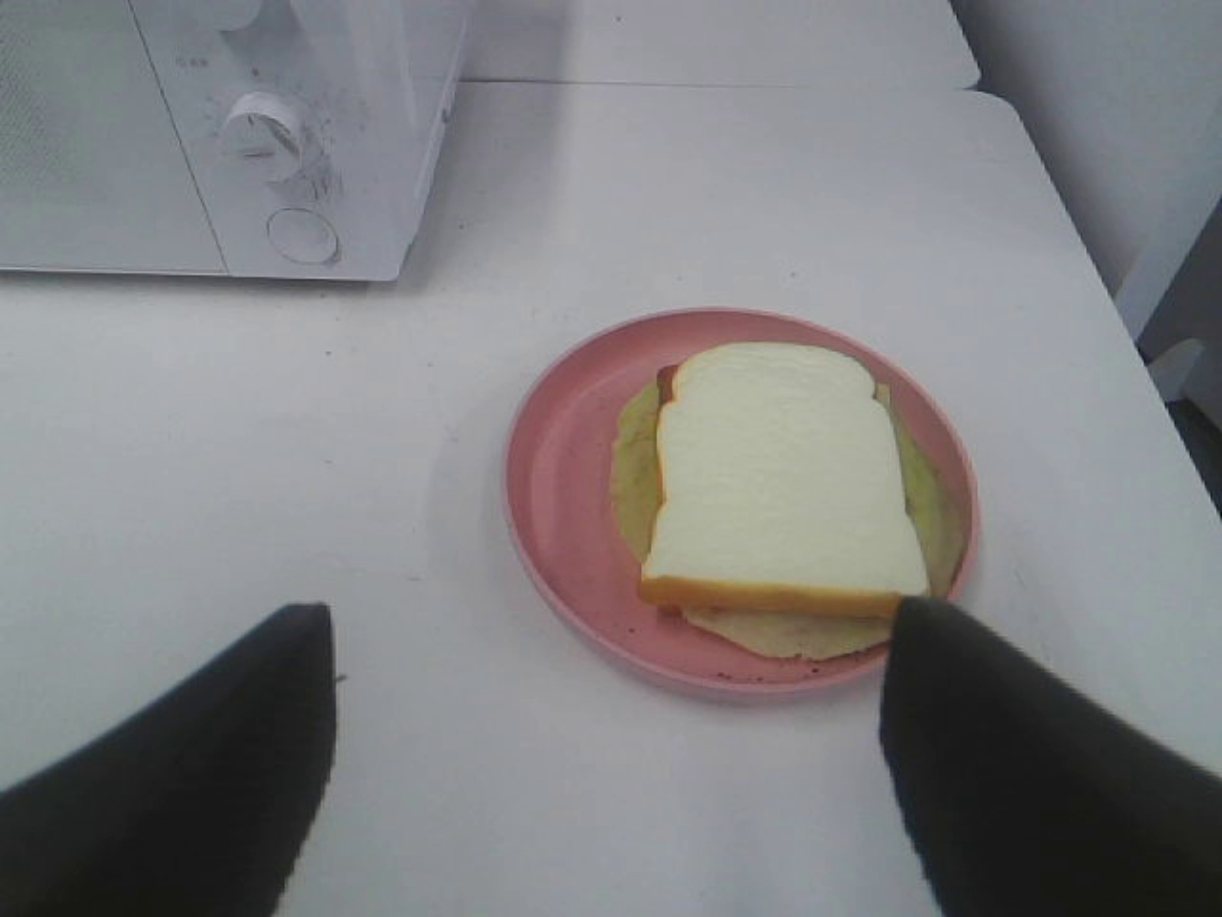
> Claim one says the sandwich is the smaller object; claim two says the round button @ [302, 237] is the smaller object. Which is wrong, claim one or claim two?
[1] claim two [2] claim one
2
> To move the sandwich onto the spot of the round button @ [302, 237] by the shortest path, which way does it go in the image, right or left?
[1] right [2] left
2
> Should the robot plan a narrower path for the sandwich than for the round button @ [302, 237]?
[1] yes [2] no
2
> The gripper is over the round button @ [302, 237] and must go to the sandwich. Which way across the image should it move, left or right?
[1] left [2] right
2
> Sweeping upward from the bottom border of the picture, would the round button @ [302, 237] be reached after the sandwich?
[1] yes [2] no
1
> In a Cartesian frame with y pointing up over the image, would subtracting the y of the sandwich from the y of the round button @ [302, 237] give a negative or positive number?
[1] negative [2] positive
2
